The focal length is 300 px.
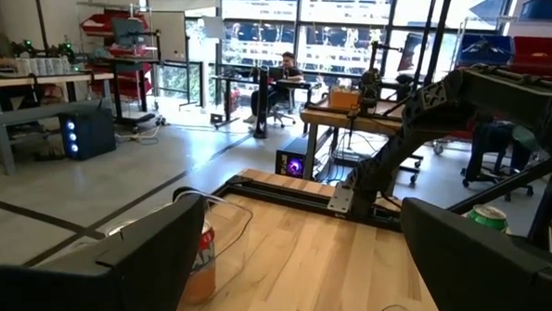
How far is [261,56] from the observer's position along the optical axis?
176.69 inches

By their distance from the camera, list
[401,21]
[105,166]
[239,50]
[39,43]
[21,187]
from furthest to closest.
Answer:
[239,50] → [401,21] → [39,43] → [105,166] → [21,187]

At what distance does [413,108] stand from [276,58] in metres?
4.21

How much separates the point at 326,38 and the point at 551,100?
430.7cm

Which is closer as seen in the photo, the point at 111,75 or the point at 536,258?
the point at 536,258

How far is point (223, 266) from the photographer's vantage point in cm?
55.8

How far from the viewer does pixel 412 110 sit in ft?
1.55

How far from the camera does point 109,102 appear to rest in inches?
137.58

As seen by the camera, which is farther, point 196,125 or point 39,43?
point 196,125

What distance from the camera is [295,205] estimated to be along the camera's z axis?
0.79m

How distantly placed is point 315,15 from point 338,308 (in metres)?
4.34

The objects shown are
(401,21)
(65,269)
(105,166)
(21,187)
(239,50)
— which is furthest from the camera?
(239,50)

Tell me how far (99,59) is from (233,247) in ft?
12.63

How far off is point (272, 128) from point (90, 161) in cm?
255.8

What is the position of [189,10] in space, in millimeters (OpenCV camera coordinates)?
(-1267, -2124, 4415)

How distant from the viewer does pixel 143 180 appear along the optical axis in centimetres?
279.8

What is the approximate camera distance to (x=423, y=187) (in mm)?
3139

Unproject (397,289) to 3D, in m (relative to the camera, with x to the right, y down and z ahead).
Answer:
(0.218, 0.239, 0.531)

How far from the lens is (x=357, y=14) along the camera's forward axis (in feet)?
13.38

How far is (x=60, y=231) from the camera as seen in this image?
199.4 cm

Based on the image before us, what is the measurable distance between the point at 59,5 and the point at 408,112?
4.41m

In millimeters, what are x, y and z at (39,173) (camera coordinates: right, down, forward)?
(-2251, 168, 2827)

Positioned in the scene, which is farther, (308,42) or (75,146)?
(308,42)
